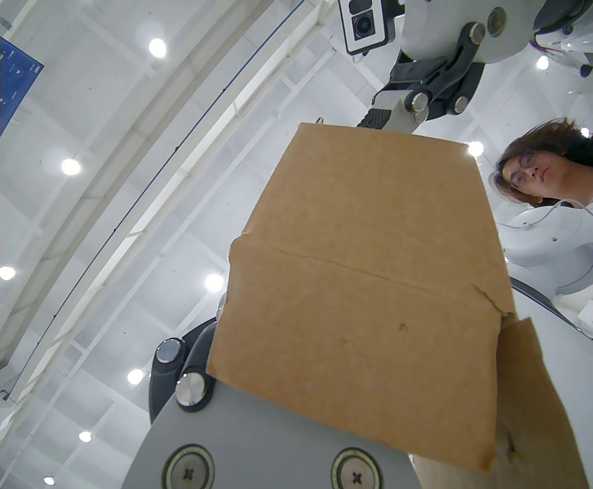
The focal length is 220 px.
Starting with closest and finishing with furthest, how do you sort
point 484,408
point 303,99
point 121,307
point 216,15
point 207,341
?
1. point 484,408
2. point 207,341
3. point 216,15
4. point 303,99
5. point 121,307

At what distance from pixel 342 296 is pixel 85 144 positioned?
409.0cm

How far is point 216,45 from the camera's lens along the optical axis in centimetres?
273.3

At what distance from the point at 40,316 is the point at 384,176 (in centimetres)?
550.2

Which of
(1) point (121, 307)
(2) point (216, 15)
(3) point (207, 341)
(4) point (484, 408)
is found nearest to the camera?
(4) point (484, 408)

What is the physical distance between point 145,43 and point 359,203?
12.979ft

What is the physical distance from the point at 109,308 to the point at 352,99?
5.103 meters

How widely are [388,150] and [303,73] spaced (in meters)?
3.795

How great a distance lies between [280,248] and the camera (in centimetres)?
7.1

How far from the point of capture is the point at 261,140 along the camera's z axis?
3341 mm

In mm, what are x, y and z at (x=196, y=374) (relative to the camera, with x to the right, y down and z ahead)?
(-24, 39, 62)

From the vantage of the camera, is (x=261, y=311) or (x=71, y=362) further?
(x=71, y=362)

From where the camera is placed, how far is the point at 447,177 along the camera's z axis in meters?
0.083

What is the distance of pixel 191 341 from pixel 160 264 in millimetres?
4003

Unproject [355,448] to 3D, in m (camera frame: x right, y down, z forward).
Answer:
(0.018, 0.052, 0.052)

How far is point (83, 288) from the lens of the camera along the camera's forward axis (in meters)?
3.045

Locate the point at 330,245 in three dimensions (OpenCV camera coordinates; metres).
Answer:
(0.015, 0.002, 0.071)

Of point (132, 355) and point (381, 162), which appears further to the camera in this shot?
point (132, 355)

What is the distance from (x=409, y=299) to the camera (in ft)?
0.200

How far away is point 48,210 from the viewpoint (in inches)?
119.99

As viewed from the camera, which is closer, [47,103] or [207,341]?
[207,341]

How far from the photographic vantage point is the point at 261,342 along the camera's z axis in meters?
0.062

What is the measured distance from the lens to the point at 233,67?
289.4cm
